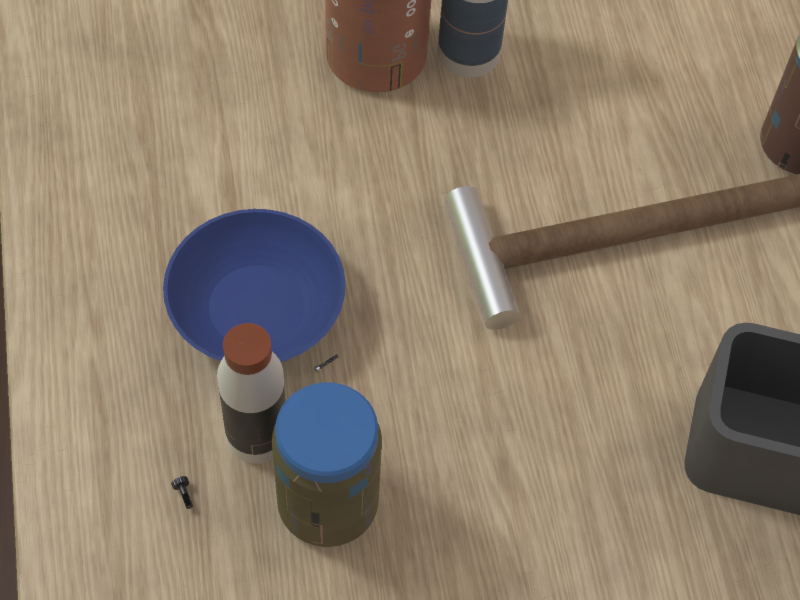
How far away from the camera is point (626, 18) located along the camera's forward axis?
129.9 cm

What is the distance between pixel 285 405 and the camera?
3.210 ft

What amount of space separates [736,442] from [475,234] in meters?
0.256

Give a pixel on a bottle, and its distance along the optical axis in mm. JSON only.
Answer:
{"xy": [250, 392], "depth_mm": 1001}

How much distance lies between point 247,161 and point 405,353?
205mm

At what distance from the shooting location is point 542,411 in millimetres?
1118

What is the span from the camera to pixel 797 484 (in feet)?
3.434

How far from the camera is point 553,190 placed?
47.70 inches

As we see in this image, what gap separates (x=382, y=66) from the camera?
1.217 meters

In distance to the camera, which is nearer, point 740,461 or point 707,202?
point 740,461

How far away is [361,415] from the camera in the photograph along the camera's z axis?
0.977 m

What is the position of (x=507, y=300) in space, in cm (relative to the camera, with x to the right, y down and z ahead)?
(7.7, 0.0, 113.2)

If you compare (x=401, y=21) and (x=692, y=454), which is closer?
(x=692, y=454)

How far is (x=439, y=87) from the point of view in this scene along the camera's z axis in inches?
49.48

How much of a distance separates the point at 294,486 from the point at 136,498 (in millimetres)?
149

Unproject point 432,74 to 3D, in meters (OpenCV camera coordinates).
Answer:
(0.026, -0.181, 1.263)

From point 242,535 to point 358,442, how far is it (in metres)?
0.145

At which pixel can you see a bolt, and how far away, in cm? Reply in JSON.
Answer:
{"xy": [181, 487], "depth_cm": 107.0}

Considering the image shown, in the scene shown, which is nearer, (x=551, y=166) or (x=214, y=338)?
(x=214, y=338)
